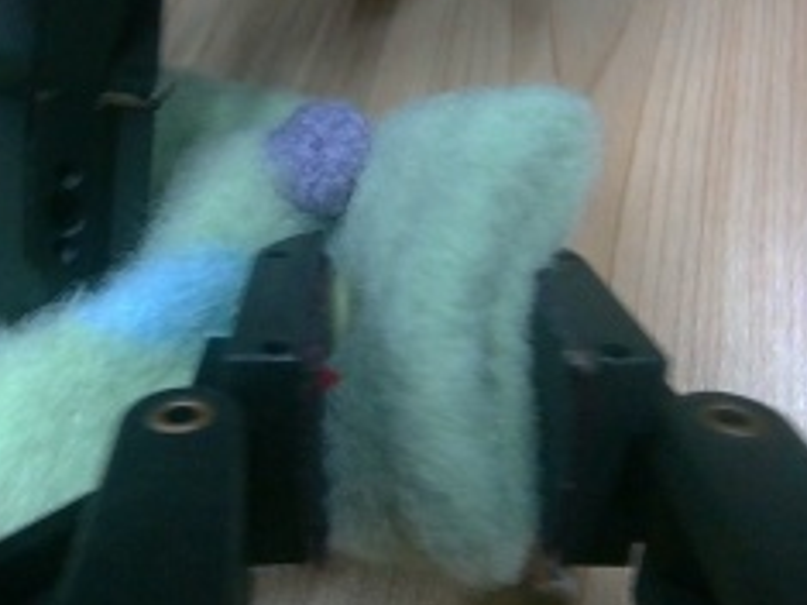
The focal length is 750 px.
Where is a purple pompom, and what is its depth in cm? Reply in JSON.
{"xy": [321, 156], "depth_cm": 10.2}
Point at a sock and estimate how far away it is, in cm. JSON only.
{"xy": [441, 328], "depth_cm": 8.3}
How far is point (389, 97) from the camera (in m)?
0.152
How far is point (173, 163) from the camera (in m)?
0.110
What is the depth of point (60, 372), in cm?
8.5
